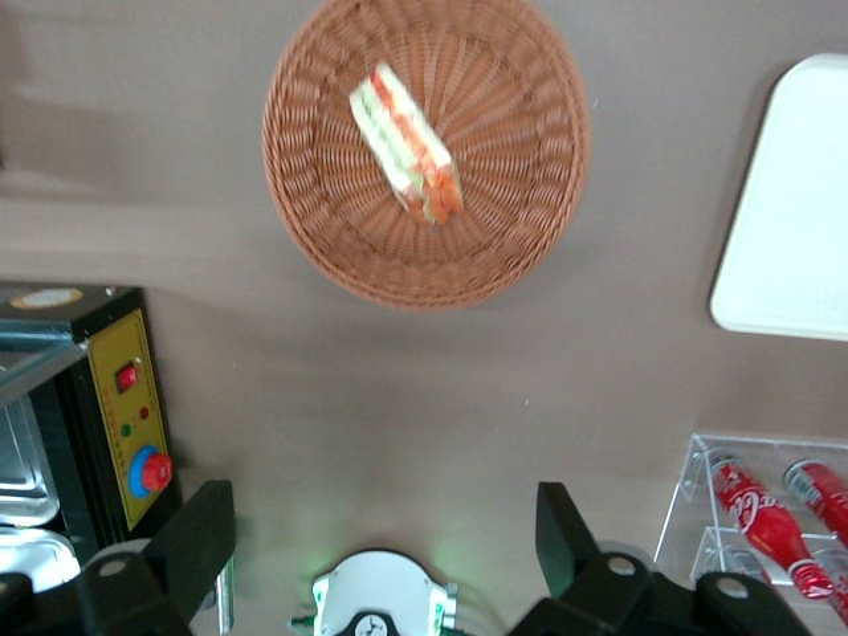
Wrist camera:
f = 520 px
> To bring the tray located at (796, 225) to the sandwich, should the robot move it toward the left or the right side of the image?
left
> To bring the basket located at (333, 225) to the tray located at (796, 225), should the robot move it toward the left or the right side of the image?
right
> Does the sandwich stay within the width that fits between gripper fingers opened to 3 cm?
no
